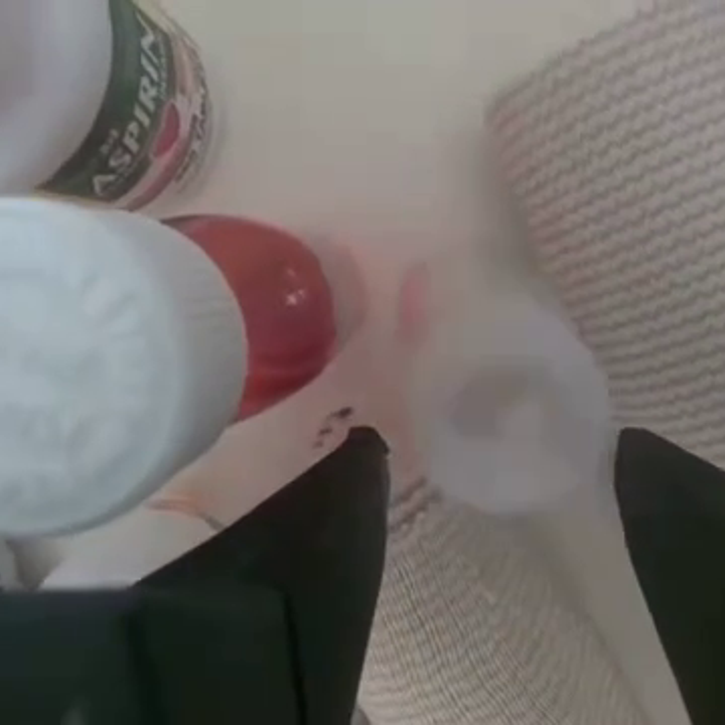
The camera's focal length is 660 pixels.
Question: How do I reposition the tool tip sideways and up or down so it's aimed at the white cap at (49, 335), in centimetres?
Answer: left: 3.8 centimetres; up: 4.1 centimetres

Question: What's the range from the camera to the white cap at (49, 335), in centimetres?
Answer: about 4.7 centimetres

